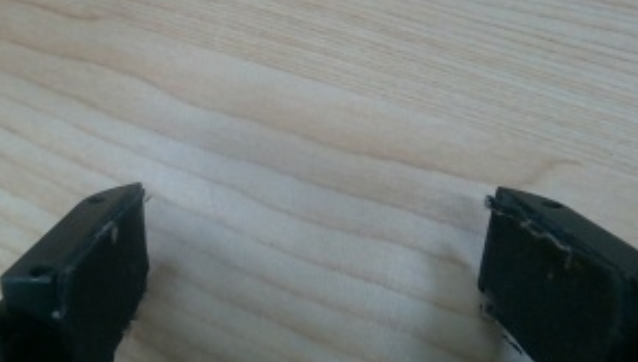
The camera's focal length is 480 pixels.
How far apart, point to point, are point (459, 312) and point (433, 319) in cm?

~0.6 cm

Judging from the image, how far is point (187, 145) from point (132, 198) in cm?

~3.8 cm

What's the distance to point (132, 198) from the camera position in cm?

~8.2 cm

Measured from the camera, is point (158, 38) farther than point (459, 312)?

yep

From the camera, how far is point (187, 145) in cm?

~11.8 cm

Distance to point (428, 53) exceeds distance to point (433, 319) by how much in cm?

~3.8 cm

